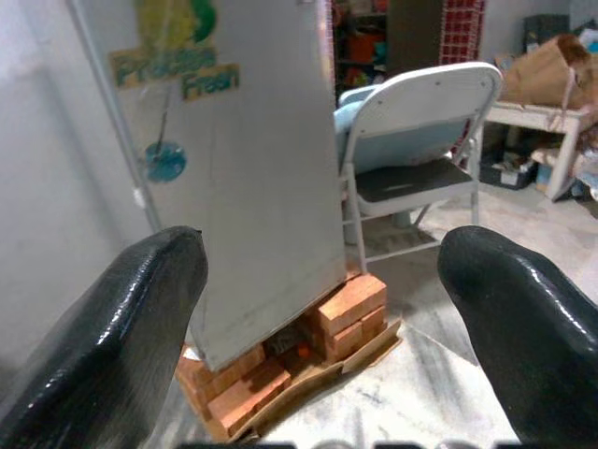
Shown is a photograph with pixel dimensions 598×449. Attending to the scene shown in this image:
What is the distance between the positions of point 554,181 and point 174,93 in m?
1.703

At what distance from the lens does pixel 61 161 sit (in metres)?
0.966

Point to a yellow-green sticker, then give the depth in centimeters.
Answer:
[178,70], 60.0 centimeters

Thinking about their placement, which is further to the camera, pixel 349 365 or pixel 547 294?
pixel 349 365

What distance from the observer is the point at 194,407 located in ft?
3.220

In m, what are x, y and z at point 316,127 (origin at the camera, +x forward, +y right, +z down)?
(0.840, 0.032, -0.214)

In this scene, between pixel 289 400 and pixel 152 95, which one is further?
pixel 289 400

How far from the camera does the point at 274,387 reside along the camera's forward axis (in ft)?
3.168

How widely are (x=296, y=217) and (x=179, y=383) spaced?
568 millimetres

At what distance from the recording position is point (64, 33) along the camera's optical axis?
54.9 centimetres

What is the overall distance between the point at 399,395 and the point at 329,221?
490 millimetres

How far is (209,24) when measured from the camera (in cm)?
61.0

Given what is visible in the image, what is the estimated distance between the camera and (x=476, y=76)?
946 millimetres

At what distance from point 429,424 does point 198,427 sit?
1.897 feet

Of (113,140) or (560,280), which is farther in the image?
(113,140)

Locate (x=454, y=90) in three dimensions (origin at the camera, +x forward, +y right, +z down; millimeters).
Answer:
(967, 391, -344)

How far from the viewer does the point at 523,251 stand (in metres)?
0.079

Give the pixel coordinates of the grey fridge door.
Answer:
(234,187)

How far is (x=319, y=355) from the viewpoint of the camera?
109.7cm
